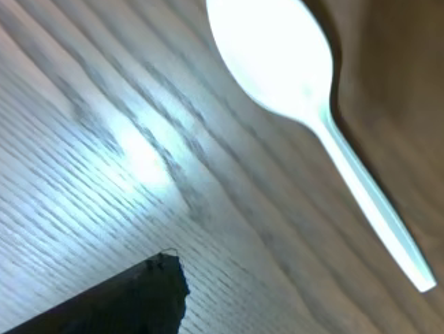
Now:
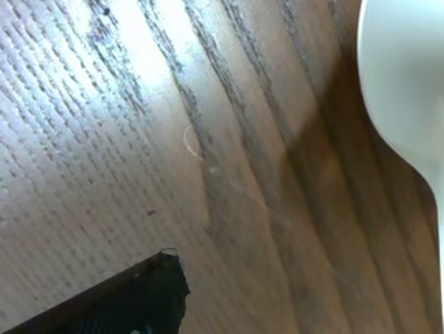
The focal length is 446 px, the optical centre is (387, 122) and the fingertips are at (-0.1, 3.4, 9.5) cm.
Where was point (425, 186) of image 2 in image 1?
[309, 129]
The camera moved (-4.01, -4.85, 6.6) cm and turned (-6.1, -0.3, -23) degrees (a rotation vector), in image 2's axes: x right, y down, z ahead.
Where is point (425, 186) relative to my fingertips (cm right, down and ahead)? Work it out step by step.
Same point in image 1: (309, 129)
Lens distortion: small
Corrected for the turn = (309, 129) rotated by (6.1, 0.3, 23) degrees = (324, 52)
Parallax in y = 52 - 186 = -134 px
Pixels from centre = 52 - 122 = -70 px
Depth = (focal length · move down - pixels from centre · move ahead) / parallax = (446 · (-4.85) - (-70) · 6.6) / (-134) = (-2163.1 - (-462)) / (-134) = -1701.1 / (-134) = 12.7 cm
Right of the camera = (x - centre x) · depth / focal length = (425 - 387) · 12.7 / 446 = 1.1 cm
Down from the camera = (y - centre y) · depth / focal length = (186 - 122) · 12.7 / 446 = 1.8 cm
From the fingertips = (right, down, depth) - fingertips = (1.1, 1.8, 12.7) - (-0.1, 3.4, 9.5) = (1.2, -1.6, 3.2) cm
Would closing now pinch that exact spot? no
